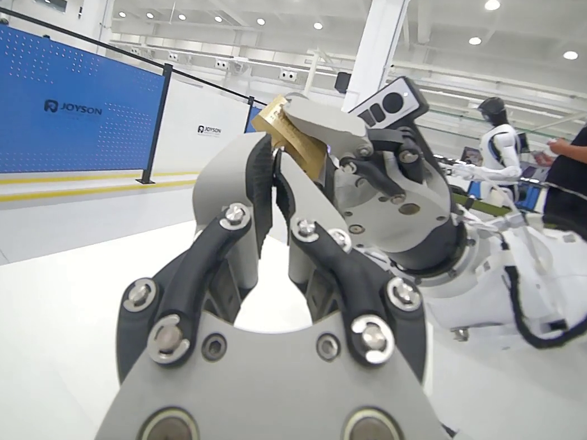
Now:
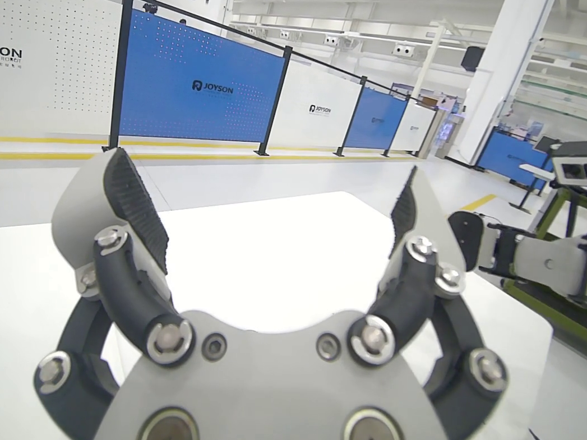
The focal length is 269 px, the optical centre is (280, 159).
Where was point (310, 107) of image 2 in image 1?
[199, 128]
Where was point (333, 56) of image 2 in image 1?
[224, 79]
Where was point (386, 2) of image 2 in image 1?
[269, 32]
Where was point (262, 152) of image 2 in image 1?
[146, 180]
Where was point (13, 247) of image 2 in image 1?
out of view
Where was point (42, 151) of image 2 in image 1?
out of view
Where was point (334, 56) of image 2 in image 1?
[226, 80]
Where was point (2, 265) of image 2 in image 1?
out of view
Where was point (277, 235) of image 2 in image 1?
[114, 283]
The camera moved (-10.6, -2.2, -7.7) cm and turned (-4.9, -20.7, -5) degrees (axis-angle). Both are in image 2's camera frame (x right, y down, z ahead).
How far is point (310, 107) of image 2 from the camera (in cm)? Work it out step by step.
Same point in image 1: (199, 128)
Lens distortion: small
With the camera's turn undone = (199, 128) rotated by (4.9, 20.7, 5) degrees = (302, 103)
Shift in x = 302 - 310 = -8 px, too small to triangulate
Estimated depth ≈ 335.7 cm
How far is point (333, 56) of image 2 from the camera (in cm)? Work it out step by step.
Same point in image 1: (224, 79)
Lens distortion: small
With the camera's turn undone = (224, 79) rotated by (4.9, 20.7, 5) degrees = (331, 53)
Shift in y = 53 - 56 = -3 px, too small to triangulate
Estimated depth ≈ 807.0 cm
